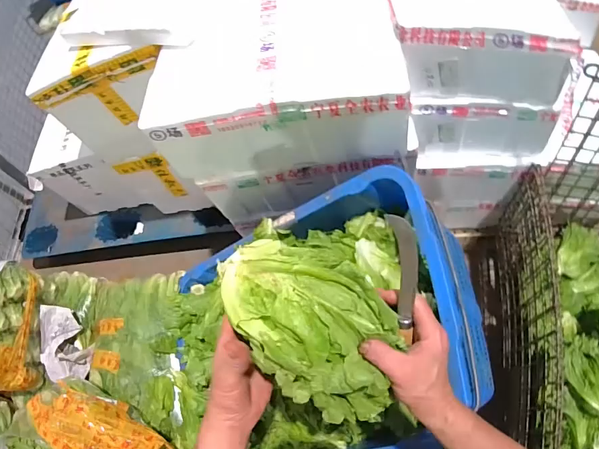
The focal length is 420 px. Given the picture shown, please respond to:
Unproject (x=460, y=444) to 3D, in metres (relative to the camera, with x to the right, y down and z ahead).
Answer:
(0.168, 0.216, 0.353)

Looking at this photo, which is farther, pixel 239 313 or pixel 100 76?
pixel 100 76

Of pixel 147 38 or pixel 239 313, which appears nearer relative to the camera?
pixel 239 313

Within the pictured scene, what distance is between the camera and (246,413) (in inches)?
15.35

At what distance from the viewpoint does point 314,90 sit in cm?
63.6

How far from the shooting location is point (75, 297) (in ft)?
4.048

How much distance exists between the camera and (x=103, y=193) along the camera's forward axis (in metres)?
1.599

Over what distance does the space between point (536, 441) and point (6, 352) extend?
4.828ft

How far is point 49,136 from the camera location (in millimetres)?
1376

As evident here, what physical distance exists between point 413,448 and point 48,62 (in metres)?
1.198

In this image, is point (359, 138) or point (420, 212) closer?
point (420, 212)

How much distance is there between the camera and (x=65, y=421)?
809 mm

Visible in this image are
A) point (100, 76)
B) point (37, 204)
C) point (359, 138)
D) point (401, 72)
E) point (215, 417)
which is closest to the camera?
point (215, 417)

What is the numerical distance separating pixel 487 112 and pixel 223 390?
780 mm

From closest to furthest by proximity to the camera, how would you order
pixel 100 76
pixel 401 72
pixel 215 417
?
pixel 215 417 < pixel 401 72 < pixel 100 76

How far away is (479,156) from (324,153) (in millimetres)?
442

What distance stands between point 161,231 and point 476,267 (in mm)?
1241

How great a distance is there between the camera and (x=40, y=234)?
1829mm

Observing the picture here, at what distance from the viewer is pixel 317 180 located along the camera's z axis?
0.892 m

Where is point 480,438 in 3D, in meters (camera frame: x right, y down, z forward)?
(0.188, 0.208, 0.348)

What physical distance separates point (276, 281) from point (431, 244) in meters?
0.325

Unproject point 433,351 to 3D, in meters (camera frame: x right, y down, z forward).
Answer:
(0.128, 0.117, 0.364)

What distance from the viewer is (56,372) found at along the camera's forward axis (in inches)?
42.22
